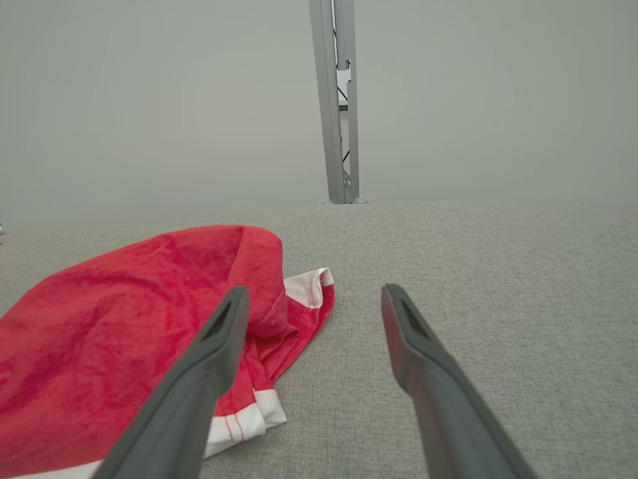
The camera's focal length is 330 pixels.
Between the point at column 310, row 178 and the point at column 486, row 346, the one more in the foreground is the point at column 486, row 346.
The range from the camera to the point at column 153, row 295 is 21 centimetres.
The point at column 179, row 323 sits 19 centimetres from the camera.
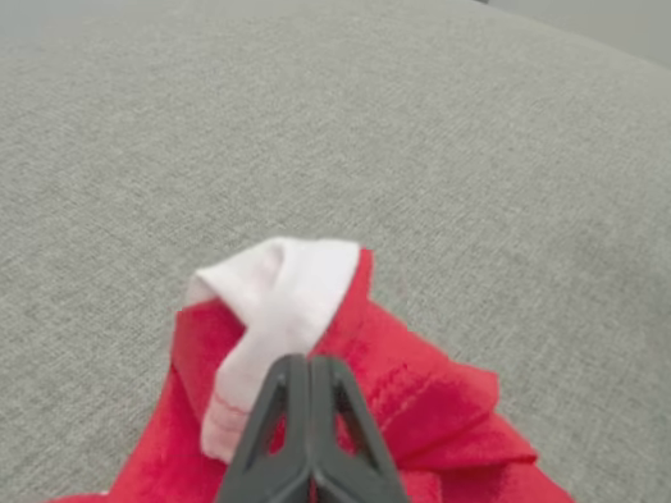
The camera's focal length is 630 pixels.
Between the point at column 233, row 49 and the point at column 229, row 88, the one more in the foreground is the point at column 229, row 88.
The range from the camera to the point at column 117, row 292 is 19 centimetres.
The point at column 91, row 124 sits 28 centimetres from the camera.
